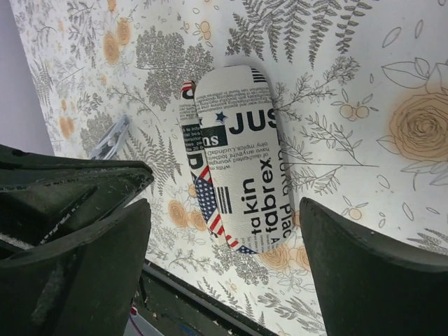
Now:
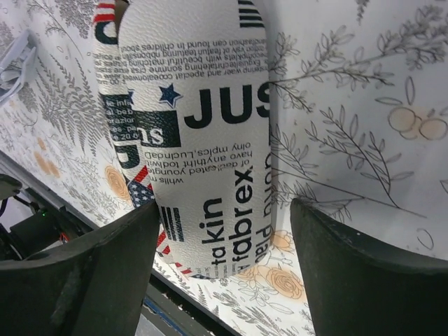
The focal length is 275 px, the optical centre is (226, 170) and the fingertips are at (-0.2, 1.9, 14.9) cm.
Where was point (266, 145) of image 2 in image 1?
[277, 144]
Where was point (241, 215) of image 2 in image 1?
[267, 192]
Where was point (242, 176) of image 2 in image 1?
[265, 163]
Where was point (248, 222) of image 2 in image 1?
[273, 198]
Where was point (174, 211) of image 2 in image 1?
[225, 189]
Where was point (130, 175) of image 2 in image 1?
[197, 173]
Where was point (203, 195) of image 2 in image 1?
[242, 176]
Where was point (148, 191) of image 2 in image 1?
[208, 184]
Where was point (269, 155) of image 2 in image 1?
[280, 151]
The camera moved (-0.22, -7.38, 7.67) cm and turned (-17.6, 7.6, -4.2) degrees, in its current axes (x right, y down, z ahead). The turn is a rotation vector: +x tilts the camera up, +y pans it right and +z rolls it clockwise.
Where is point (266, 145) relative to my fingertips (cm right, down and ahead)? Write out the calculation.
In image 1: (277, 144)
Lens distortion: small
With the camera's turn undone = (277, 144) rotated by (17.6, -7.6, 4.2) degrees = (247, 57)
Parallax in y = 57 − 145 = -88 px
Pixels from centre = 57 − 170 = -113 px
Depth = (focal length × move down − pixels from centre × move ahead) / parallax = (275 × (-7.38) − (-113) × 7.67) / (-88) = (-2029.5 − (-866.71)) / (-88) = -1162.79 / (-88) = 13.2 cm
Right of the camera = (x − centre x) × depth / focal length = (266 − 226) × 13.2 / 275 = 1.9 cm
Down from the camera = (y − centre y) × depth / focal length = (145 − 170) × 13.2 / 275 = -1.2 cm
Offset = (right, down, depth) − fingertips = (1.9, -1.2, 13.2) − (-0.2, 1.9, 14.9) = (2.1, -3.1, -1.7) cm
Between the fingers? no
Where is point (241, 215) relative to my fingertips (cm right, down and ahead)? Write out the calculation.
In image 1: (267, 192)
Lens distortion: small
With the camera's turn undone = (267, 192) rotated by (17.6, -7.6, 4.2) degrees = (232, 108)
Parallax in y = 108 − 215 = -107 px
Pixels from centre = 108 − 170 = -62 px
Depth = (focal length × move down − pixels from centre × move ahead) / parallax = (275 × (-7.38) − (-62) × 7.67) / (-107) = (-2029.5 − (-475.54)) / (-107) = -1553.96 / (-107) = 14.5 cm
Right of the camera = (x − centre x) × depth / focal length = (241 − 226) × 14.5 / 275 = 0.8 cm
Down from the camera = (y − centre y) × depth / focal length = (215 − 170) × 14.5 / 275 = 2.4 cm
Offset = (right, down, depth) − fingertips = (0.8, 2.4, 14.5) − (-0.2, 1.9, 14.9) = (1.0, 0.5, -0.4) cm
Between the fingers? yes
